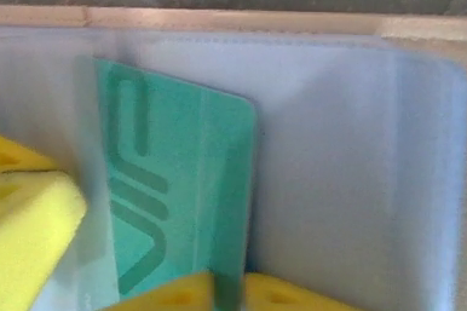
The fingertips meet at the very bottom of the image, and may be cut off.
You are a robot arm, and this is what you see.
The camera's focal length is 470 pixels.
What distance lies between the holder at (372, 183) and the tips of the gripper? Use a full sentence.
The holder at (372, 183) sits 3.9 cm from the gripper's fingertips.

